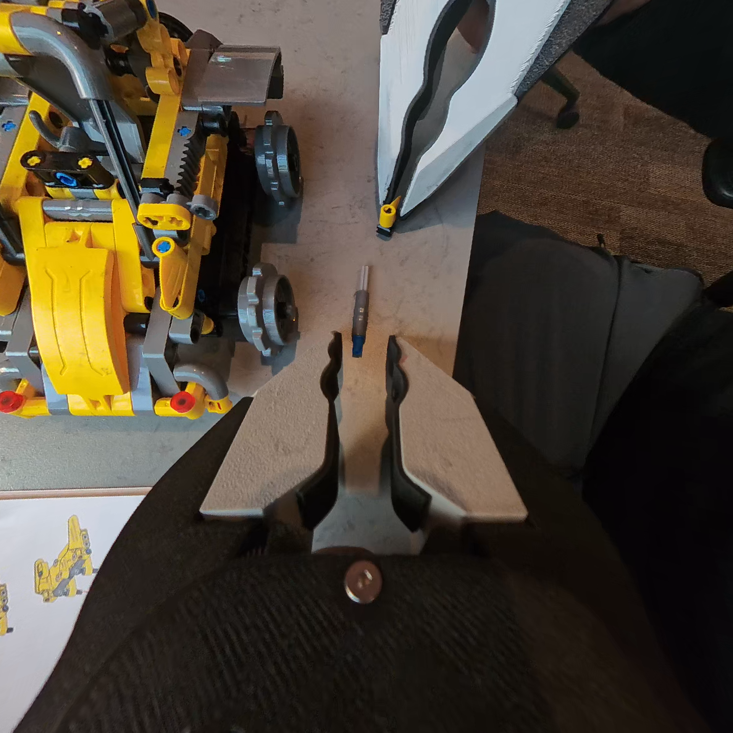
How far away does point (641, 201) sit from the point where this was shot, in millimeters? Use a full sentence. The estimated depth of point (641, 201) from the camera is 988 mm.
depth of point (694, 674)
In millimeters, please. Use a full sentence. Seen from the camera, point (694, 674) lies at a depth of 147 mm.
what depth is point (425, 305) at
In millimeters, please. Tell me briefly. Along the camera's viewing axis, point (425, 305) is 161 mm out.
Point (571, 215) to point (16, 173), how far, in millimeters? Tell me briefly. Going straight from point (571, 215) to point (16, 173) covers 1223 mm.
Which has more distance from the camera: point (571, 215) or point (38, 131)? Use a full sentence. In terms of distance to the camera, between point (38, 131) and point (571, 215) the larger belongs to point (571, 215).
How far does point (0, 643) lie from the point of view of this shot, in millimeters? Tell me briefly. In camera coordinates, point (0, 643) has a depth of 120 mm.
Judging from the image, how far is point (0, 643) from point (641, 201), in millimeters? Tell me briefly. Point (0, 643) and point (641, 201) sit about 1489 mm from each other.
please estimate depth for point (16, 173)
In millimeters, please. Tell me briefly. The scene depth at point (16, 173) is 108 mm.
